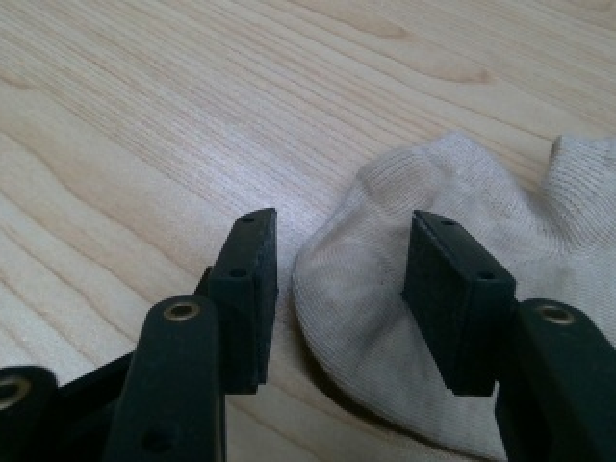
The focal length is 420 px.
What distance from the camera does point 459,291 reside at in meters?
0.069

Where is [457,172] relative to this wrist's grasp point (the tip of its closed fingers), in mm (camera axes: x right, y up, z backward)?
(33, 23, -4)

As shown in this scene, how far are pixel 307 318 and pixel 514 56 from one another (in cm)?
12.4

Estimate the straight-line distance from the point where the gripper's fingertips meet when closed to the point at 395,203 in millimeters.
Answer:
21

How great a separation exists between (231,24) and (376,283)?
107mm

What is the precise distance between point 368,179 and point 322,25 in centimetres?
7.0

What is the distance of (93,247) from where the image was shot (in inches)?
4.38

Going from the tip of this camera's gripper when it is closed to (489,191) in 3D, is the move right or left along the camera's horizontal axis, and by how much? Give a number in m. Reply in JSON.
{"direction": "right", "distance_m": 0.040}

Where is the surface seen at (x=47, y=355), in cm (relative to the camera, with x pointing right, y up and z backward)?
(-6.2, -3.0, -10.0)

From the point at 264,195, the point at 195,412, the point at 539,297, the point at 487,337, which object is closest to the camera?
the point at 195,412

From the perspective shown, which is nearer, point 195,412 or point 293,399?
point 195,412

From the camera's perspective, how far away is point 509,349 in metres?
0.068

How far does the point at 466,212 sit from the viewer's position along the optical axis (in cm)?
10.7

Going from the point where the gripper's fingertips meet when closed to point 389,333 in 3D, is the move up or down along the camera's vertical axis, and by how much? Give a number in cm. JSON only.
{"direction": "down", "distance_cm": 1.7}

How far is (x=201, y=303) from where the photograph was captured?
6.8 centimetres

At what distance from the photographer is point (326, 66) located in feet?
0.466

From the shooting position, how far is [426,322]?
0.084 m

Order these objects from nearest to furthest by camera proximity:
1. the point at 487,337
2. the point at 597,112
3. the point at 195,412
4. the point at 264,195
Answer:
the point at 195,412
the point at 487,337
the point at 264,195
the point at 597,112

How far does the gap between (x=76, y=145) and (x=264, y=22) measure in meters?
0.077

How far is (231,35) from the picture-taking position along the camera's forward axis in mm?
145

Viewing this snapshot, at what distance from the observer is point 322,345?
9.6 centimetres

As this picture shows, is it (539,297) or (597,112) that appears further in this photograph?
(597,112)

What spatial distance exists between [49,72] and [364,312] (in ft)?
0.408

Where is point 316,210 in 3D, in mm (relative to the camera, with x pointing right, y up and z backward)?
(3, 6, -120)

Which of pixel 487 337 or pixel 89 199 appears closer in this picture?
pixel 487 337

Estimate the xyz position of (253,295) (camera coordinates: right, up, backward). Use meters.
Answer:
(-0.009, -0.011, -0.070)
